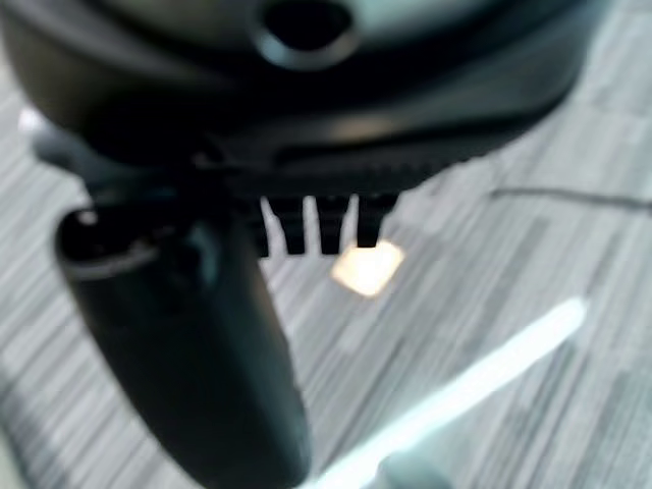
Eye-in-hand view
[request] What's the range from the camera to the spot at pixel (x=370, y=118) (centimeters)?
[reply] About 5.0 cm.
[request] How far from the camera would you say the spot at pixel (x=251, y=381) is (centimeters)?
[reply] It's about 8.2 cm away.
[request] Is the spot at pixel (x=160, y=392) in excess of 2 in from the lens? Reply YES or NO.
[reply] YES
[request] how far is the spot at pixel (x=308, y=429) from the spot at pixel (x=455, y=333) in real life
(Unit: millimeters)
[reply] Roughly 541 mm.
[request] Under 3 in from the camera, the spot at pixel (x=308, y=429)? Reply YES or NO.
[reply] NO
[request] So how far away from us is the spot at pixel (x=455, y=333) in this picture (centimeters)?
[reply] 58.9 cm, roughly.
